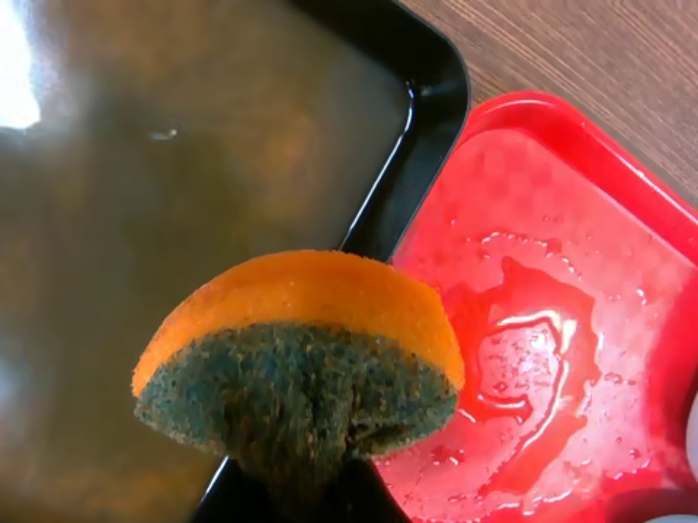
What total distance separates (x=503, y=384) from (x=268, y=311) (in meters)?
0.222

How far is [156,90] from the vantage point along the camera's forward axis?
6.86 inches

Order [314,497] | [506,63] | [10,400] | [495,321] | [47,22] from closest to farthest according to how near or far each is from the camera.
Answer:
[314,497] → [47,22] → [10,400] → [506,63] → [495,321]

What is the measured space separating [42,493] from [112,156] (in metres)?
0.148

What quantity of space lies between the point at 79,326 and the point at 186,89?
0.105 meters

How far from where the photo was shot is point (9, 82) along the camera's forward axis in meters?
0.158

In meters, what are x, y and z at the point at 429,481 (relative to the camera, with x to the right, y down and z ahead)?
(0.043, 0.119, 0.259)

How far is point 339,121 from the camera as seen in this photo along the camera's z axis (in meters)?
0.200

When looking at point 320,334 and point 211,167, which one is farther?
point 211,167

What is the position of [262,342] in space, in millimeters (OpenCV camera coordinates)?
(-13, 12, 68)

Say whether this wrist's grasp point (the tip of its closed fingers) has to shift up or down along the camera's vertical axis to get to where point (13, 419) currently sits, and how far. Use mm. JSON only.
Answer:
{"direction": "down", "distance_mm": 31}

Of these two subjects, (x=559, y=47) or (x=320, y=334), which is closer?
(x=320, y=334)

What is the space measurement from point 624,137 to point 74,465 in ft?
1.011

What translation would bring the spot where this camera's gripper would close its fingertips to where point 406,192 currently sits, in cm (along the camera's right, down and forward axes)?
(3.3, -6.2, 10.2)

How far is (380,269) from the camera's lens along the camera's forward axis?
0.083 m

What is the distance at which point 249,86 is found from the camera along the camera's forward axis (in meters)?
0.185

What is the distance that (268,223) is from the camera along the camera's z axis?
199 millimetres

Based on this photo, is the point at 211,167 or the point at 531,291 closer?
the point at 211,167

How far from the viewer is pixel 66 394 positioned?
0.186 meters

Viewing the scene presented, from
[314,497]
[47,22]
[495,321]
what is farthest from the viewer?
[495,321]

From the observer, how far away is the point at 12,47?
0.156m

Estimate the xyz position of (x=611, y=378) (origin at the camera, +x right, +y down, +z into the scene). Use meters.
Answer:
(0.150, 0.068, 0.285)

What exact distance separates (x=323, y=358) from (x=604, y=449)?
0.959 ft

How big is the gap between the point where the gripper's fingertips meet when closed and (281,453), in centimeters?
2.7

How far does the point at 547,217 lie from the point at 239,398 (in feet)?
0.700

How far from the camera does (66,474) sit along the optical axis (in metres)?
0.192

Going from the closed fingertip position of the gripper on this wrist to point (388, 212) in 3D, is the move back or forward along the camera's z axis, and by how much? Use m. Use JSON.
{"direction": "forward", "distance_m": 0.105}
